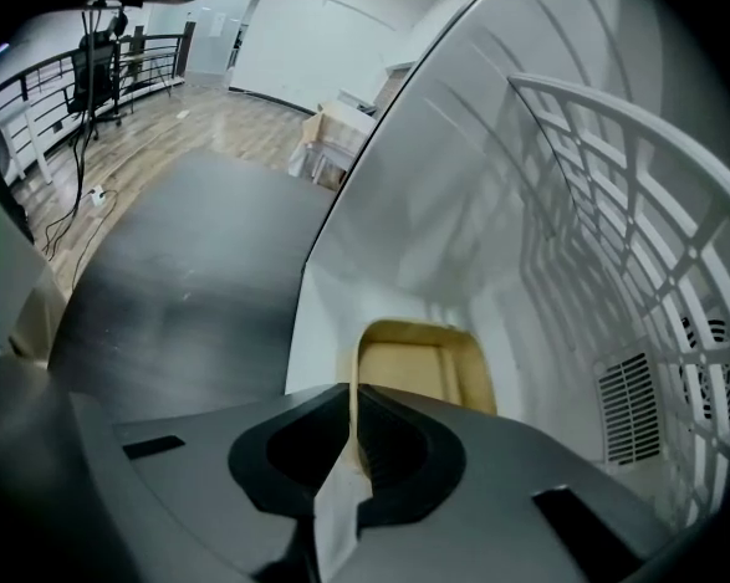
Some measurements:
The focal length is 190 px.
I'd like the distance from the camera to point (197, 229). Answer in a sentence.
Point (197, 229) sits about 19.0 cm away.
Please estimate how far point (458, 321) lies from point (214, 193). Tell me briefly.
About 40.8 cm.
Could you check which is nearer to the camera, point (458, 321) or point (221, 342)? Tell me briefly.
Point (221, 342).
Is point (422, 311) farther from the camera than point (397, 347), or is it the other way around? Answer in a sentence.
Point (422, 311) lies farther out.
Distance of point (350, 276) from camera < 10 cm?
no
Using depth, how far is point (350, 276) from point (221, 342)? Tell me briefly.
Around 14.9 cm.
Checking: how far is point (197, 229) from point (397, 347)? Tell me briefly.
Looks like 28.4 cm.
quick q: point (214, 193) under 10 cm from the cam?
no
